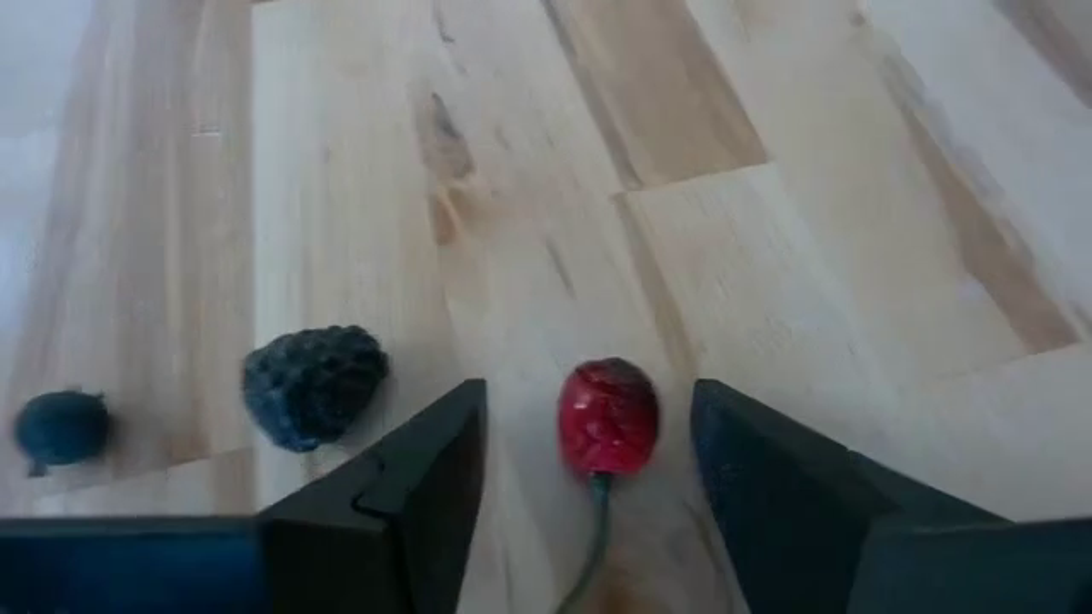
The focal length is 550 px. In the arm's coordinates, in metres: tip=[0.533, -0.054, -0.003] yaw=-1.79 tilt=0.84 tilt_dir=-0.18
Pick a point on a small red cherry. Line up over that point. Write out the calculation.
Small red cherry: pixel (608, 415)
Going straight down, the gripper lands at: (601, 408)
Error right in the picture: about 0.001 m
Error up in the picture: about -0.005 m
Picture right, in the arm's axes = (cos(yaw), sin(yaw)) = (cos(-1.79), sin(-1.79)) = (-0.217, -0.976)
Picture up, in the arm's axes = (-sin(yaw), cos(yaw)) = (0.976, -0.217)
Move = error right * picture right + error up * picture up = 0.001 * (-0.217, -0.976) + (-0.005) * (0.976, -0.217) = (-0.005, 0.000) m
Target = tip + move = (0.533, -0.054) + (-0.005, 0.000) = (0.528, -0.054) m
Length of the move = sqrt((-0.005)^2 + 0.000^2) = 0.005 m
Lined up before moving (within 0.02 m)? 0.005 < 0.02, so yes
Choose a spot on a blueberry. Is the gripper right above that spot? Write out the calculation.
Blueberry: pixel (62, 427)
Going straight down, the gripper lands at: (601, 408)
Error right in the picture: about -0.105 m
Error up in the picture: about -0.004 m
Picture right, in the arm's axes = (cos(yaw), sin(yaw)) = (cos(-1.79), sin(-1.79)) = (-0.217, -0.976)
Picture up, in the arm's axes = (-sin(yaw), cos(yaw)) = (0.976, -0.217)
Move = error right * picture right + error up * picture up = -0.105 * (-0.217, -0.976) + (-0.004) * (0.976, -0.217) = (0.019, 0.103) m
Target = tip + move = (0.533, -0.054) + (0.019, 0.103) = (0.552, 0.049) m
Length of the move = sqrt(0.019^2 + 0.103^2) = 0.105 m
Lined up (within 0.02 m)? 0.105 >= 0.02, so no
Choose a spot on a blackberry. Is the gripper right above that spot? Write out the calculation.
Blackberry: pixel (314, 384)
Going straight down, the gripper lands at: (601, 408)
Error right in the picture: about -0.053 m
Error up in the picture: about 0.002 m
Picture right, in the arm's axes = (cos(yaw), sin(yaw)) = (cos(-1.79), sin(-1.79)) = (-0.217, -0.976)
Picture up, in the arm's axes = (-sin(yaw), cos(yaw)) = (0.976, -0.217)
Move = error right * picture right + error up * picture up = -0.053 * (-0.217, -0.976) + 0.002 * (0.976, -0.217) = (0.013, 0.051) m
Target = tip + move = (0.533, -0.054) + (0.013, 0.051) = (0.546, -0.003) m
Length of the move = sqrt(0.013^2 + 0.051^2) = 0.053 m
Lined up (within 0.02 m)? 0.053 >= 0.02, so no
